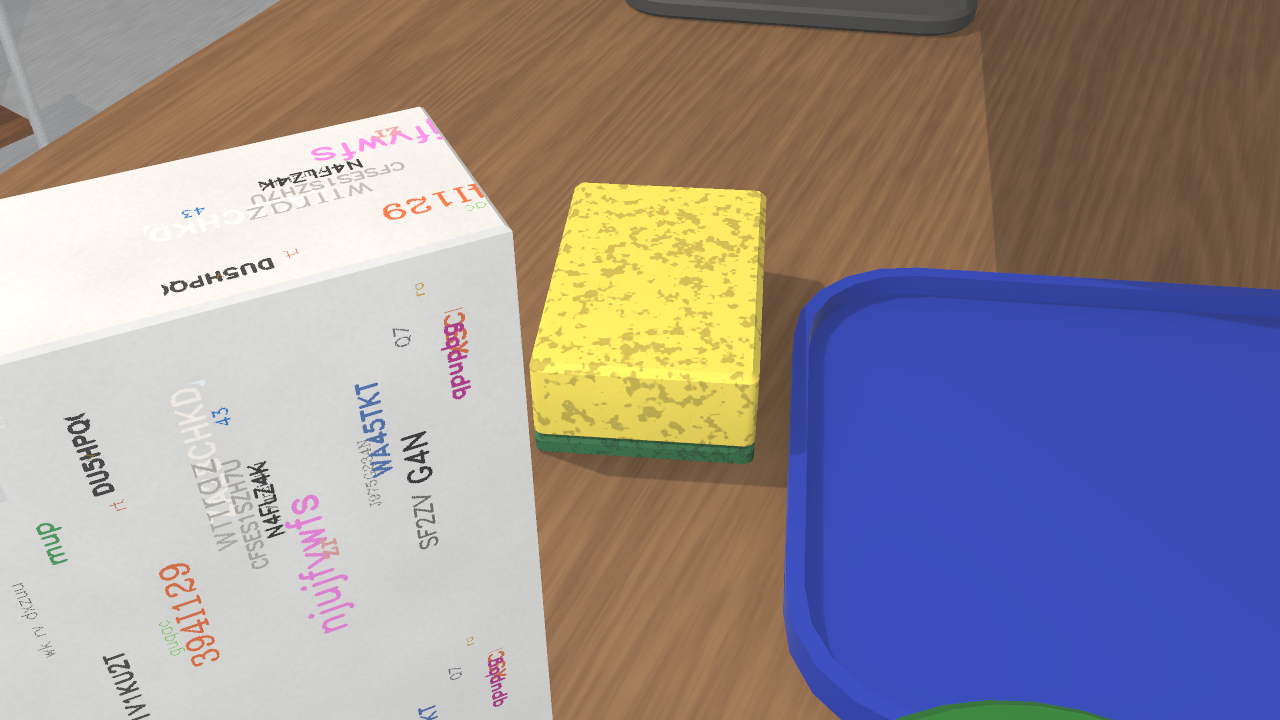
1. Quick one: depth of the sponge at pixel (653, 325), in cm? Digits only.
36.4
2. Quick one: point (365, 330) nearer the lens than point (822, 352)? Return a boolean.
true
3. Now find how far the sponge at pixel (653, 325) is from point (822, 352). [cm] Digits only.
6.7
4. Which of point (1275, 437) and point (1060, 75) is the camera farther from?
point (1060, 75)
5. Please estimate how far point (365, 330) lies from point (262, 128). [cm] Digits only.
38.0
6. the depth at point (807, 587), in cm? Digits only.
32.8
7. I want to know how far point (154, 634) is from the camera. [cm] Digits only.
18.7
